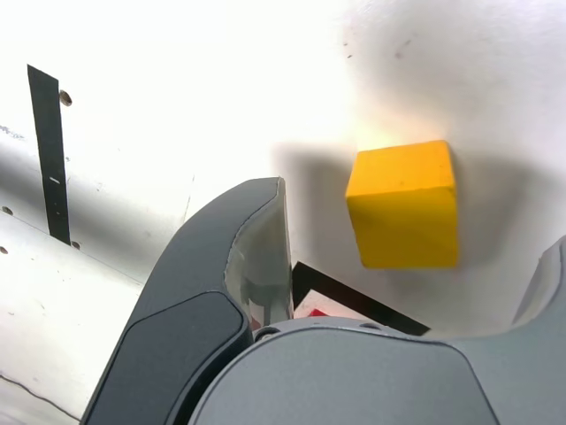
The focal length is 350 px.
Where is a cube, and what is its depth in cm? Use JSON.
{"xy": [405, 204], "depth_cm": 13.2}
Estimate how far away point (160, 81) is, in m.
0.177
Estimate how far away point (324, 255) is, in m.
0.213
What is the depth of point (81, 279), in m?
0.318
